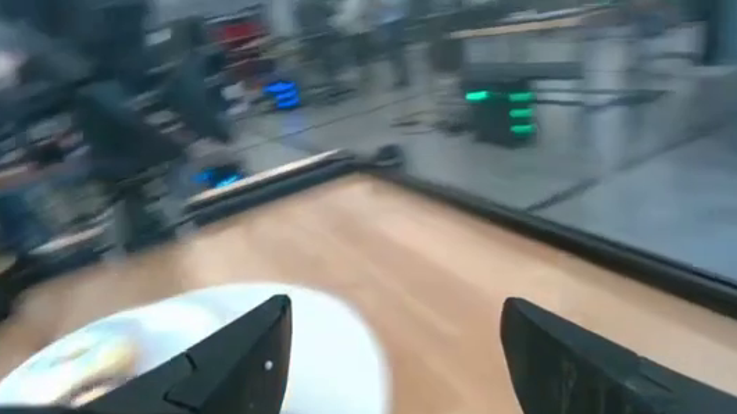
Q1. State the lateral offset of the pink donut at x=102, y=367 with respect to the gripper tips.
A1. 22.0 cm left

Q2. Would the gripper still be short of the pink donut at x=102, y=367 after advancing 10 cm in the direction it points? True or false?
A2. true

